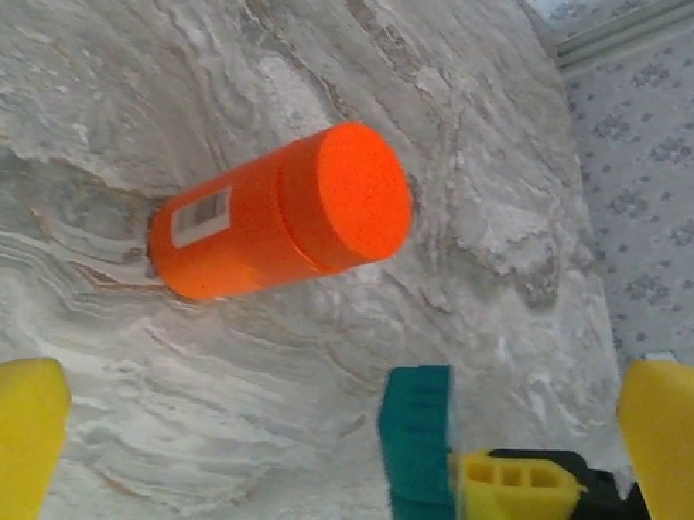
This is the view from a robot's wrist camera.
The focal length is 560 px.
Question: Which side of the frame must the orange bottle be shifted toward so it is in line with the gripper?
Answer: right

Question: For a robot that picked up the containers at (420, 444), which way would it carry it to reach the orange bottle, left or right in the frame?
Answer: left

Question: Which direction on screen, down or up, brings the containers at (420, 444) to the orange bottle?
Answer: up

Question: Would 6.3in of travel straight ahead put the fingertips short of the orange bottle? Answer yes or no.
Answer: no

